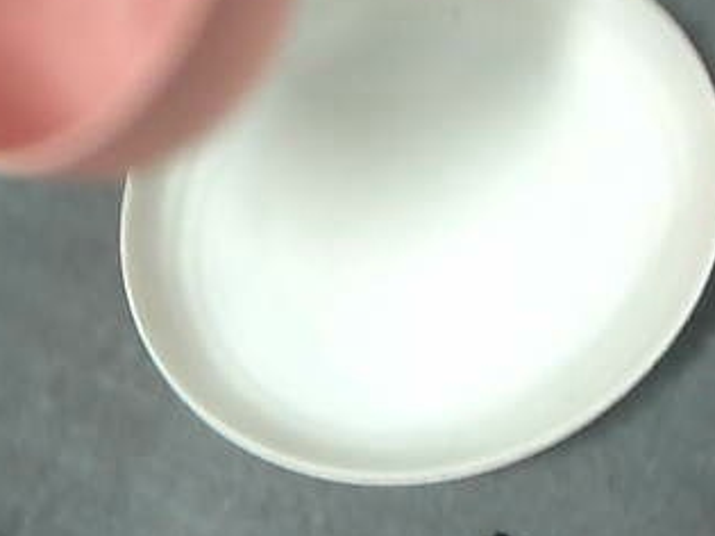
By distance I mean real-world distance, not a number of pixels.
distance from pixel (x=223, y=3) to pixel (x=634, y=69)?
Answer:
6.6 inches
In this photo, does pixel (x=634, y=69) lie less than 24 inches from the point the shot was taken from? Answer yes or no.
Answer:
yes
Can you tell me whether pixel (x=223, y=3) or pixel (x=271, y=146) is closer to the camera?
Answer:
pixel (x=223, y=3)
Find the real distance, not the image one, between pixel (x=189, y=503) and pixel (x=657, y=91).
Answer:
8.2 inches
Pixel (x=289, y=337) — depth?
Answer:
14.0 inches
